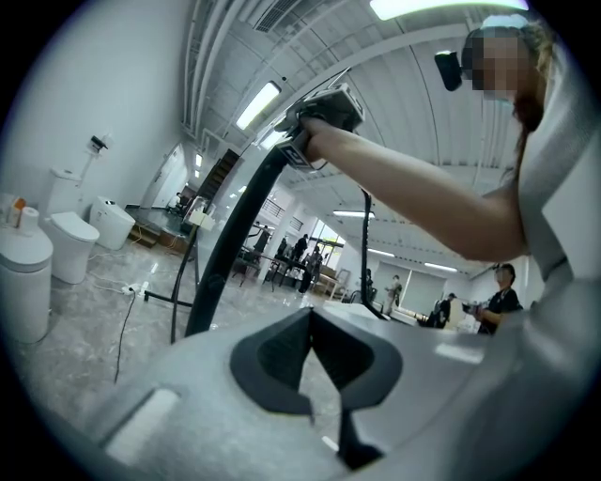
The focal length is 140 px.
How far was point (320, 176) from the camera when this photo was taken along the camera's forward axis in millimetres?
2869

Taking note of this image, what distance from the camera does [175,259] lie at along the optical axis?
1.910 metres

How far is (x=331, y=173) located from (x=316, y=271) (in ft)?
8.436

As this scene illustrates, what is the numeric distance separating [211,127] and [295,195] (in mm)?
2666

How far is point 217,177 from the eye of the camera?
3.423m

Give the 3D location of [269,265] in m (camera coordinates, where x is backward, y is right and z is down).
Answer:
(-3.574, -0.914, 0.676)

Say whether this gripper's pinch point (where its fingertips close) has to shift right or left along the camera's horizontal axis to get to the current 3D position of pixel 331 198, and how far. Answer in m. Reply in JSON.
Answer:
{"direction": "right", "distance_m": 0.704}

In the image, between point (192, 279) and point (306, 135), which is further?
point (192, 279)

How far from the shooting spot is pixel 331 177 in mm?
2682

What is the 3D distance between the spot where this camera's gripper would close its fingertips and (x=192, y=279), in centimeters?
232.3

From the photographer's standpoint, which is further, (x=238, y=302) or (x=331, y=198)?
(x=331, y=198)

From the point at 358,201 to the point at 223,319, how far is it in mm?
3292

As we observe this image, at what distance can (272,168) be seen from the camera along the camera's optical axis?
0.220m

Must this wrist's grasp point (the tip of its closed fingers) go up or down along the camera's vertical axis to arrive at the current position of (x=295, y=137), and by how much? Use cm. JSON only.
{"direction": "up", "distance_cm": 21.6}

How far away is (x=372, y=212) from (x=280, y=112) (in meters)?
2.497

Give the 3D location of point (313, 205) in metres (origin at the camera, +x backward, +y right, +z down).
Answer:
(-4.117, 0.261, -1.011)

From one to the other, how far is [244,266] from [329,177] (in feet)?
8.961

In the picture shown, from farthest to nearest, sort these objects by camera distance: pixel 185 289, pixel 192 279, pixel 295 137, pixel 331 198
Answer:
pixel 331 198
pixel 192 279
pixel 185 289
pixel 295 137

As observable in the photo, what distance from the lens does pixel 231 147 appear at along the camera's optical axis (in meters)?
2.558

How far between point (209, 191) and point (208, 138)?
65.07 inches

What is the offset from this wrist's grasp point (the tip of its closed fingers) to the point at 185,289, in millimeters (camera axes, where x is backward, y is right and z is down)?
(-1261, -1451, 561)

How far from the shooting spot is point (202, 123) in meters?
2.195

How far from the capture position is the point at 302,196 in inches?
155.02

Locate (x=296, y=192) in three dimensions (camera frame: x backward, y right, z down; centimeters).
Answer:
(-381.5, -22.5, -131.4)

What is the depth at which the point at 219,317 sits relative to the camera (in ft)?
4.074

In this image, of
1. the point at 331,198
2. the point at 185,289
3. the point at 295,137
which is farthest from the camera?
the point at 331,198
